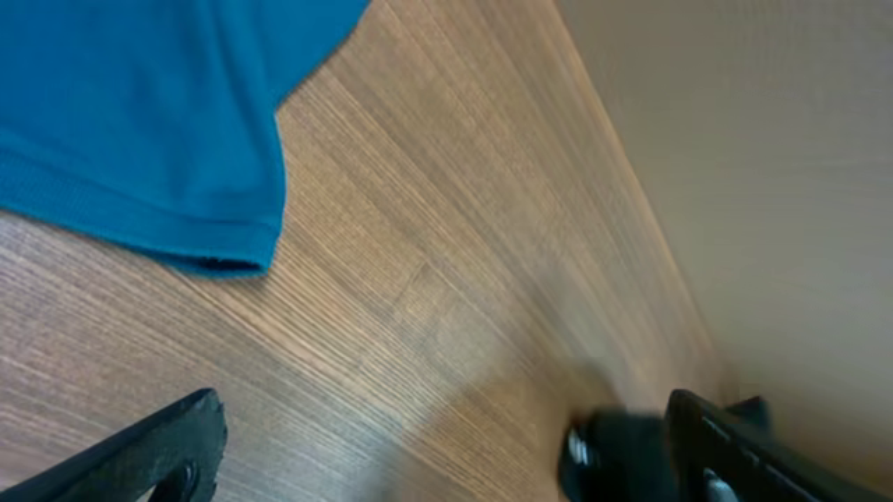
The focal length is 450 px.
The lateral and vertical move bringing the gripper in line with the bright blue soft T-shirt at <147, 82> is 120 millimetres left and 54 millimetres up.
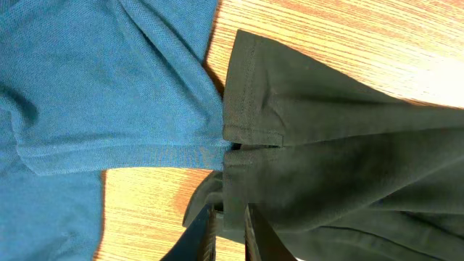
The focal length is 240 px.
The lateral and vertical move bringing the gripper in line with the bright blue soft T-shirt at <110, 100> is 90 millimetres left and 16 millimetres up.
